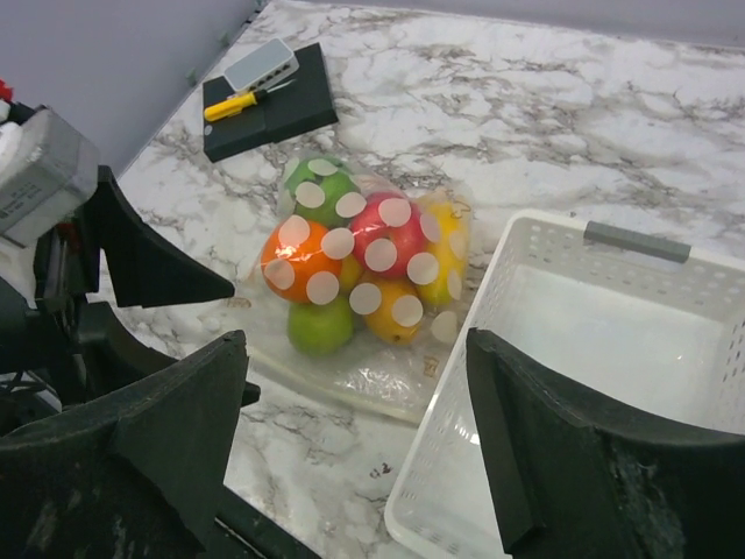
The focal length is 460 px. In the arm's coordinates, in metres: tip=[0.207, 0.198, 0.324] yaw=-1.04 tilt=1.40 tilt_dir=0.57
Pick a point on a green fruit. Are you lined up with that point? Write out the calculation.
Green fruit: at (319, 328)
Going straight down, the gripper lands at: (453, 470)
Offset right in the image ≈ -0.107 m
Offset up in the image ≈ 0.121 m
Image right, in the arm's axes = (cos(yaw), sin(yaw)) = (cos(-1.04), sin(-1.04)) = (0.506, -0.862)
Image up, in the arm's axes = (-sin(yaw), cos(yaw)) = (0.862, 0.506)
Move = offset right × image right + offset up × image up = -0.107 × (0.506, -0.862) + 0.121 × (0.862, 0.506) = (0.050, 0.153) m
Goal = tip + move = (0.207, 0.198) + (0.050, 0.153) = (0.257, 0.351) m
Distance to move = √(0.050² + 0.153²) = 0.161 m
Lined up (within 0.02 m)? 0.161 ≥ 0.02, so no
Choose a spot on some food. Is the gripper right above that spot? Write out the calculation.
Food: at (387, 230)
Going straight down, the gripper lands at: (453, 470)
Offset right in the image ≈ -0.028 m
Offset up in the image ≈ 0.185 m
Image right, in the arm's axes = (cos(yaw), sin(yaw)) = (cos(-1.04), sin(-1.04)) = (0.506, -0.862)
Image up, in the arm's axes = (-sin(yaw), cos(yaw)) = (0.862, 0.506)
Move = offset right × image right + offset up × image up = -0.028 × (0.506, -0.862) + 0.185 × (0.862, 0.506) = (0.145, 0.118) m
Goal = tip + move = (0.207, 0.198) + (0.145, 0.118) = (0.352, 0.316) m
Distance to move = √(0.145² + 0.118²) = 0.187 m
Lined up (within 0.02 m)? 0.187 ≥ 0.02, so no
